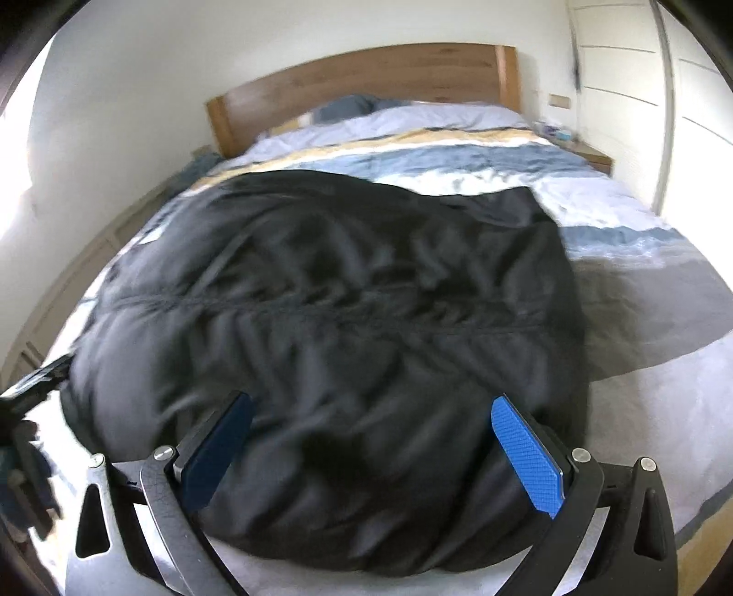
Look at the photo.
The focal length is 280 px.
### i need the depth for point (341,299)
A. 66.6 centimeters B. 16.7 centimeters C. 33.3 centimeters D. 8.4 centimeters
B

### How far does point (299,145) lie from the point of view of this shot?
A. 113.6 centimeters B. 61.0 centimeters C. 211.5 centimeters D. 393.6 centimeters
A

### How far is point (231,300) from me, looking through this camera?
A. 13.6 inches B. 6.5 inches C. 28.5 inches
B

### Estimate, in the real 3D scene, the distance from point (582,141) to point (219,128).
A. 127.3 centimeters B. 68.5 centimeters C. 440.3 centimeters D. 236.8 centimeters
D

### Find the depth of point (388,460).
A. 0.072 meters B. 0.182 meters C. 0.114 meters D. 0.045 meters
C

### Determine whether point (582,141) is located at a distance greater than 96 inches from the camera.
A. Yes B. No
B

